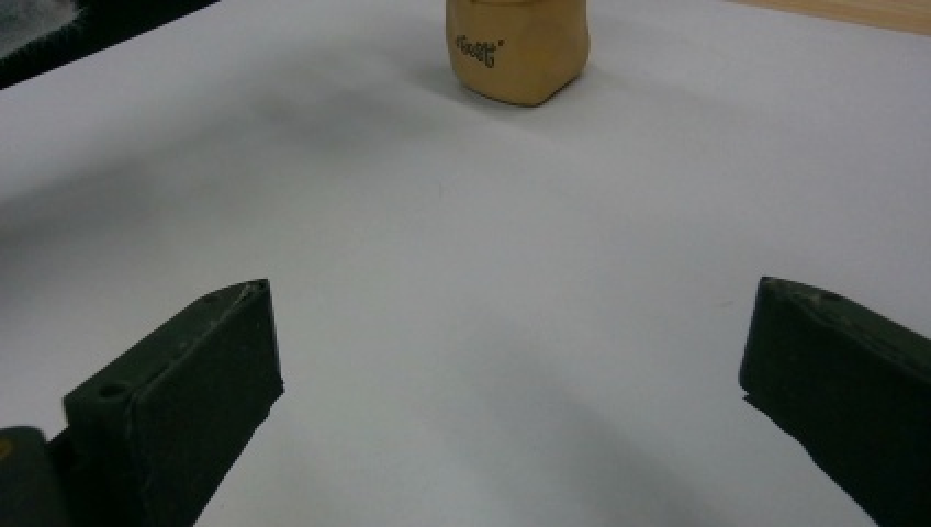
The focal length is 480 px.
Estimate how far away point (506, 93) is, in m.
0.272
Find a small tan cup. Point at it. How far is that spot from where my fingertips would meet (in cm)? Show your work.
Where the fingertips would meet: at (502, 290), depth ≈ 11.2 cm
Small tan cup: at (519, 42), depth ≈ 24.8 cm
Forward = object depth − fingertip depth = 24.8 − 11.2 = 13.6 cm
Right of the fingertips ≈ 2.0 cm
Down from the fingertips ≈ -12.1 cm
Total distance = √(forward² + right² + down²) = √(13.6² + 2.0² + (-12.1)²) = 18.3 cm
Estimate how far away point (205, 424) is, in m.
0.067
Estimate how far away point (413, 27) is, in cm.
38.3
